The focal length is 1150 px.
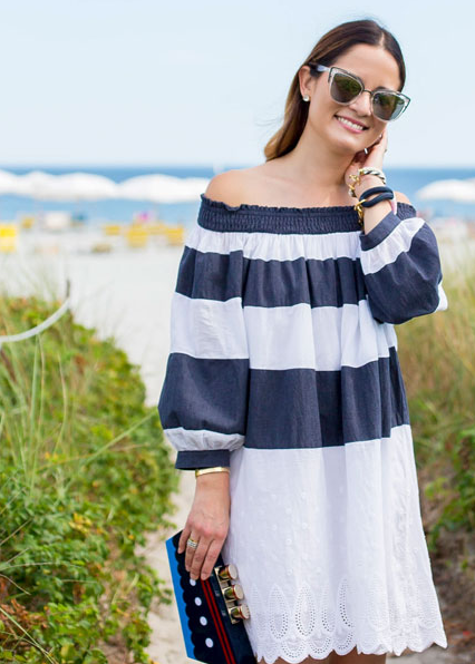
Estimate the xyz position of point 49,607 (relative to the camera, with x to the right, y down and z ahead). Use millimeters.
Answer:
(-461, 680, 2856)

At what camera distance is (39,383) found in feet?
15.4

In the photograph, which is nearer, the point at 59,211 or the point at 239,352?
the point at 239,352

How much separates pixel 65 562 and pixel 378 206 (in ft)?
4.40

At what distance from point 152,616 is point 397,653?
265 centimetres

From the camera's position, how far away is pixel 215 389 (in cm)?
240

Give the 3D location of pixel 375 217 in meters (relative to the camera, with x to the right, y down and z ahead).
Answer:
(0.29, -0.24, 2.45)

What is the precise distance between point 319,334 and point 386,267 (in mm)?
199

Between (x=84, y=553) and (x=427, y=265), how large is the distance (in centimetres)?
135

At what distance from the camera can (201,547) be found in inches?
96.2

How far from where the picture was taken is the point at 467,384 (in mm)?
5904

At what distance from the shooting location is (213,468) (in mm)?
2427

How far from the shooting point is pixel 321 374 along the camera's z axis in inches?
95.2

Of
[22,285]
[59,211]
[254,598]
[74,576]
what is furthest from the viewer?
[59,211]

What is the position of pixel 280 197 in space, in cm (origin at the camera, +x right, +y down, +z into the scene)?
(9, -29, 251)

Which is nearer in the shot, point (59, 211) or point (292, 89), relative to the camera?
point (292, 89)

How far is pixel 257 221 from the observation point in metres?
2.46

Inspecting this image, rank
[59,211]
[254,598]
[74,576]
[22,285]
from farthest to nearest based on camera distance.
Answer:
[59,211]
[22,285]
[74,576]
[254,598]

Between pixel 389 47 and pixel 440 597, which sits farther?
pixel 440 597

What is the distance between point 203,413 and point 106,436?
2331 mm

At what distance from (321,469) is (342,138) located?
72 centimetres

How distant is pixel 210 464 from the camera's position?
243 centimetres

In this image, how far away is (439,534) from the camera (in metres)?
4.95
